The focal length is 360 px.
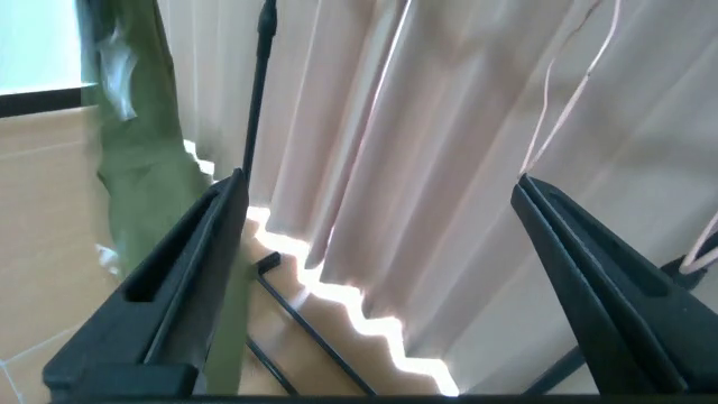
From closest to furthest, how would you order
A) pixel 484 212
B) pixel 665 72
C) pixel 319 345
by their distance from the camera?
1. pixel 665 72
2. pixel 484 212
3. pixel 319 345

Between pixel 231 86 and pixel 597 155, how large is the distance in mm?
906

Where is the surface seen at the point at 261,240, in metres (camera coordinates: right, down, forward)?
(-0.333, 0.125, 1.275)

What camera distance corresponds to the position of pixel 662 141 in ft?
1.83

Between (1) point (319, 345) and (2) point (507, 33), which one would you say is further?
(1) point (319, 345)

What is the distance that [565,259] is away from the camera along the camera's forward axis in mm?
138

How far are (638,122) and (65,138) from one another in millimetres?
1851

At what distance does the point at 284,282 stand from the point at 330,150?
0.49m

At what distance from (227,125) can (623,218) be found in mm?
1031

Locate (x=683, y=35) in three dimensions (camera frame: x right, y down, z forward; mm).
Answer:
(445, -232, 494)

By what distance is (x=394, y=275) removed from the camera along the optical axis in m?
1.01

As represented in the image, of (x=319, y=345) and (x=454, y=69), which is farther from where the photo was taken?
(x=319, y=345)

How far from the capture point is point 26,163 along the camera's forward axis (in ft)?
4.34

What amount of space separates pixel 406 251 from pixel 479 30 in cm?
53.5

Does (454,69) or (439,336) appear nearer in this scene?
(454,69)

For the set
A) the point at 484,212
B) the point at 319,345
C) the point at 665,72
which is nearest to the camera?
the point at 665,72

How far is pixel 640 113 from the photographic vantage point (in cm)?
55.8

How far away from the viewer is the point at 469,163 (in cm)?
74.8

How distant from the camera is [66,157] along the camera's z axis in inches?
54.44

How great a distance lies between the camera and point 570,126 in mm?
617

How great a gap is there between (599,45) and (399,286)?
2.323ft

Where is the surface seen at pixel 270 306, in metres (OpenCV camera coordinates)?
(-0.263, 0.309, 1.108)

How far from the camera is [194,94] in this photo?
1139mm
